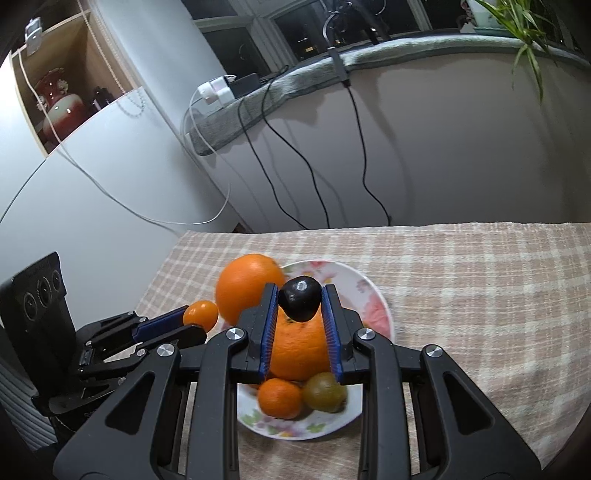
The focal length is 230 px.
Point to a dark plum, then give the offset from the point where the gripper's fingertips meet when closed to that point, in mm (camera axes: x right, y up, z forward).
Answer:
[300, 304], offset (1, -2, -9)

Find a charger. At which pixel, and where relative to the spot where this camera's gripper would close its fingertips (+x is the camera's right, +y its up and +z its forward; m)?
(216, 91), offset (-0.176, 0.345, 0.270)

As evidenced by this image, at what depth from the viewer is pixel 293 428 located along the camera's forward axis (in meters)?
0.128

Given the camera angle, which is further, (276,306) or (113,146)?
(113,146)

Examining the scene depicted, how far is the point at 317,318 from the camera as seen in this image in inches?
6.40

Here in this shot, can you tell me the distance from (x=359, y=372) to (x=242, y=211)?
2.125 feet

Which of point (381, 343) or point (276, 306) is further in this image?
point (276, 306)

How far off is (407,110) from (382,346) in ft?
1.164

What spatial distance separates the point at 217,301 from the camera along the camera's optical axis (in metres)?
0.207

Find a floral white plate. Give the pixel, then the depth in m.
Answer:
(373,295), 0.181 m

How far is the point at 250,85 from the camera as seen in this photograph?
403 millimetres

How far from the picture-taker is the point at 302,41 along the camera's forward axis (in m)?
0.844

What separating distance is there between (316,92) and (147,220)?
46.0 cm

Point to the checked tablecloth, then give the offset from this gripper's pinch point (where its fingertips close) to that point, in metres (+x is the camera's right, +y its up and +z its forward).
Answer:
(480, 295), offset (0.169, -0.022, 0.025)

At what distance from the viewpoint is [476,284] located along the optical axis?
16.3 cm

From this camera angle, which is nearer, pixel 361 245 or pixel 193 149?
pixel 361 245

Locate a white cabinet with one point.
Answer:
(89,187)

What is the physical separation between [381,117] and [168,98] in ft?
1.768

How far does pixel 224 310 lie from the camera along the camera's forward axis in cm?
20.0

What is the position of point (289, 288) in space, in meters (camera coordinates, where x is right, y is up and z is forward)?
(-0.004, -0.031, 0.125)

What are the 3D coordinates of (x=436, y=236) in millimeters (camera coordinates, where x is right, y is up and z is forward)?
(156, -4, 221)

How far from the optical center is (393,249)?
241 mm
